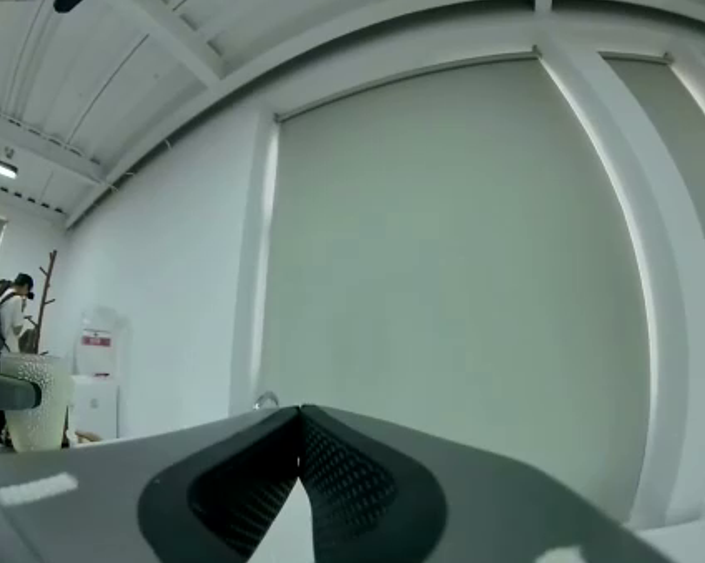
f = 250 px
Give an estimate of the distance between the spot at (150, 417) and the spot at (82, 339). I need it in meters. Tell me briefly. Answer: Roughly 0.72 m.
how much behind the spot at (236, 374) is the spot at (105, 180)
I need it in meters. Tell me briefly. Answer: Around 0.77 m, I think.
The spot at (82, 339) — depth in meters? Tell me briefly. Answer: Somewhere near 1.01 m.
Of the spot at (87, 176) and the spot at (127, 123), is the latter farther from the camera? Answer: no
Quick sanity check: the spot at (100, 120) more than 0.72 m out from the camera? Answer: yes
what is distance of the spot at (150, 417) to the camera
I need it in meters. Tell me briefly. Answer: Somewhere near 1.01 m.
Distance from the spot at (127, 123) to the spot at (236, 374) in meters? Tell me briefly. Answer: About 2.23 m, straight-line.
What distance separates the spot at (100, 120) from the spot at (105, 180) in meters? Answer in a sentence. Answer: I get 0.71 m.
